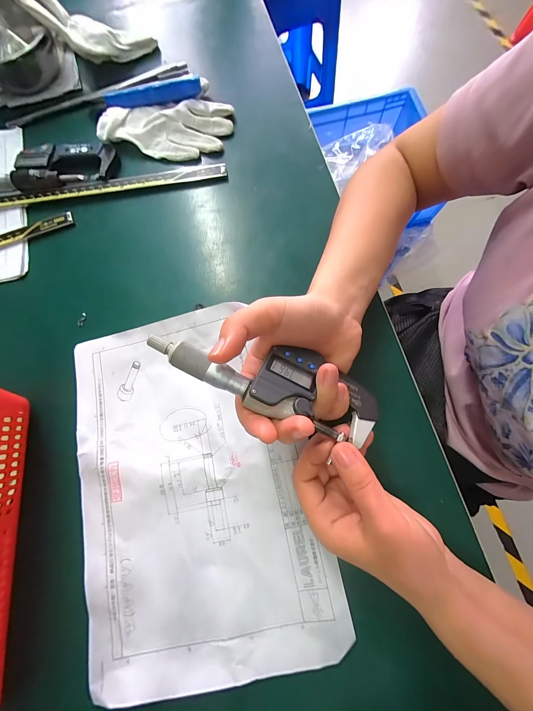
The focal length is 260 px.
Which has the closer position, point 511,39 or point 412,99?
point 412,99

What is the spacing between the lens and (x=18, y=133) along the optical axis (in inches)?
12.76

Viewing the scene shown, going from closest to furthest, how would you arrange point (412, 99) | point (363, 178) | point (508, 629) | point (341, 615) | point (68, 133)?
point (508, 629), point (341, 615), point (363, 178), point (68, 133), point (412, 99)

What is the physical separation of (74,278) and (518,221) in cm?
41.0

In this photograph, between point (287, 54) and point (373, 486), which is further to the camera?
point (287, 54)

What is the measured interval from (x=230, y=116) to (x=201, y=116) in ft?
0.12

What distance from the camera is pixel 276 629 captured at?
8.19 inches

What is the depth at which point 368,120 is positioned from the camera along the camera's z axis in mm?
657

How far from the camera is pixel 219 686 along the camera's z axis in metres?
0.20

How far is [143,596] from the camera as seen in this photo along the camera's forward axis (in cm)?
22.0

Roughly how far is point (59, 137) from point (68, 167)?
81 millimetres

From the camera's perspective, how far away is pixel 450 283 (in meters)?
0.69

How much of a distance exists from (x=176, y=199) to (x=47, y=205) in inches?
5.77

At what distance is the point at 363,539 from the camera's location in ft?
0.54

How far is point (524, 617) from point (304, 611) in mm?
146

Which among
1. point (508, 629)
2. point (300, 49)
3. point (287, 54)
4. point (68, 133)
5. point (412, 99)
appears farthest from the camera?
point (287, 54)

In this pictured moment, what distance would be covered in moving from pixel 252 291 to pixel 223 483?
18.8 cm

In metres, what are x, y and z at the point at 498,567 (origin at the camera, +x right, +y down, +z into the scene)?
(0.702, 0.641, 0.796)

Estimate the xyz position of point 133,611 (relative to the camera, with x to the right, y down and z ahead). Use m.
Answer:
(-0.109, 0.211, 0.217)

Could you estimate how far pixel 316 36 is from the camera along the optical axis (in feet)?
3.05

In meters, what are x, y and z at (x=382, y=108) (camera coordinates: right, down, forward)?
(0.281, -0.599, 0.639)

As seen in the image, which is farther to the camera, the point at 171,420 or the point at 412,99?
the point at 412,99

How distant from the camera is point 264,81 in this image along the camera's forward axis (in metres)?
0.35
